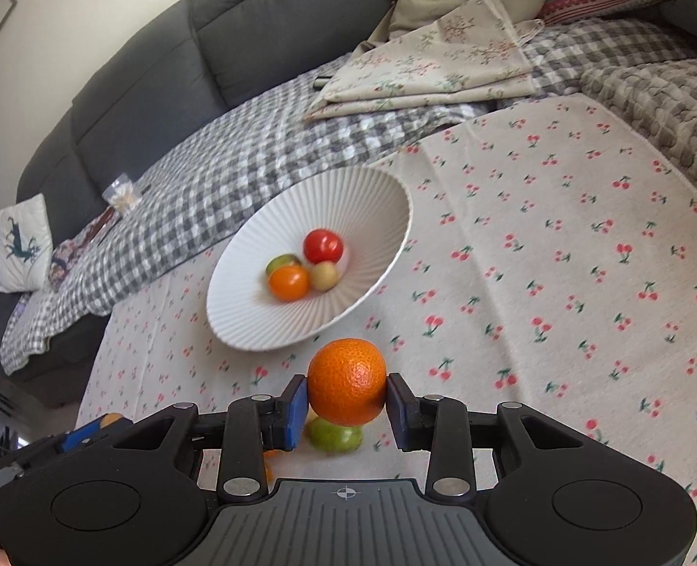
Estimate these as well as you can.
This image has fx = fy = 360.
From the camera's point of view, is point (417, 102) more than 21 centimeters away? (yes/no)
yes
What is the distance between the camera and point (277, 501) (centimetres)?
5.2 centimeters
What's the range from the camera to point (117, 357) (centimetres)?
45.0 centimeters
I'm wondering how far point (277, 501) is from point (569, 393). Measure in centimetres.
18.6 centimeters
